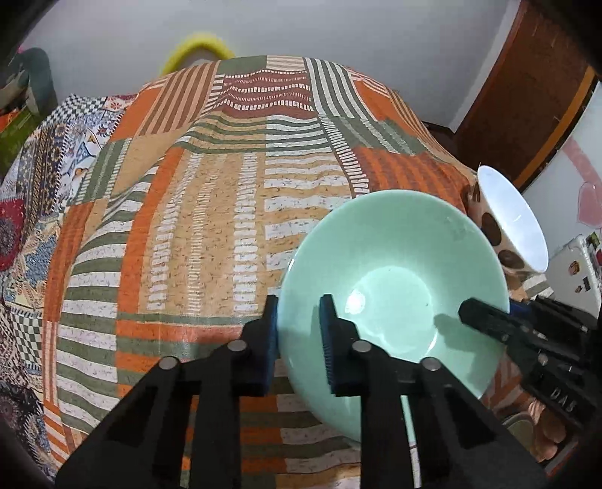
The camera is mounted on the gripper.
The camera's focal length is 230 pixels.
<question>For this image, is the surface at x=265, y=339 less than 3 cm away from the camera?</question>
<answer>no</answer>
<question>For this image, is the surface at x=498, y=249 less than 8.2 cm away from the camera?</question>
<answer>no</answer>
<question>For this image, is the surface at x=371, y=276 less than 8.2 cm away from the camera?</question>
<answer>no</answer>
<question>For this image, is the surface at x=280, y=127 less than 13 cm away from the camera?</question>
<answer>no</answer>
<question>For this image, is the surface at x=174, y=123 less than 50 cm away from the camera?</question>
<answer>yes</answer>
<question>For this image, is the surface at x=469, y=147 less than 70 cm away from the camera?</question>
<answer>no</answer>
